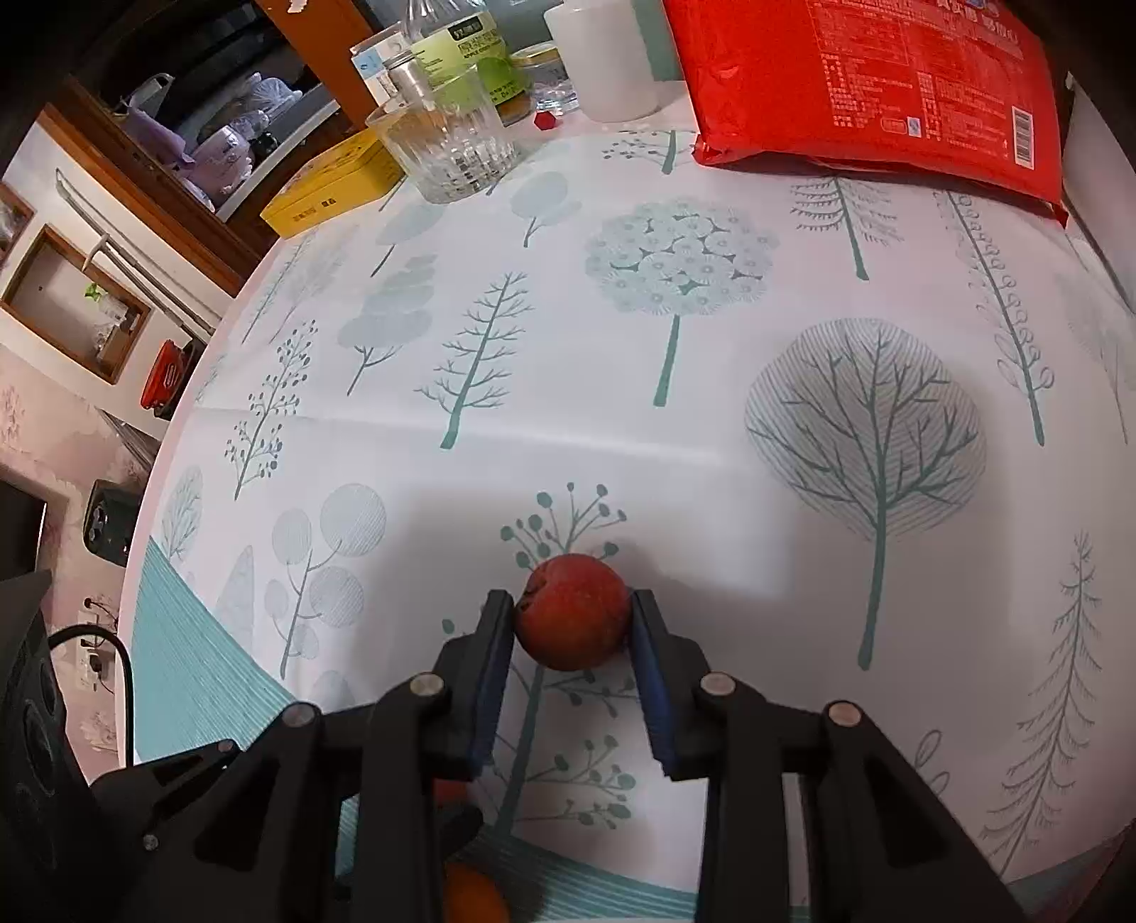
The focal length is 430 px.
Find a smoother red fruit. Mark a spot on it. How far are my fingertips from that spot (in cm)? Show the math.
Where the fingertips would meet: pixel (573, 607), depth ≈ 12.9 cm
Smoother red fruit: pixel (574, 612), depth ≈ 10.7 cm
Ahead = object depth - fingertip depth = 10.7 - 12.9 = -2.2 cm
Right of the fingertips ≈ 0.0 cm
Down from the fingertips ≈ -0.5 cm
Distance = √(ahead² + right² + down²) = √((-2.2)² + 0.0² + (-0.5)²) = 2.3 cm
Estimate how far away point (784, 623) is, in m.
0.11
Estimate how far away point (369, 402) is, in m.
0.20
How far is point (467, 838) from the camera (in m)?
0.10
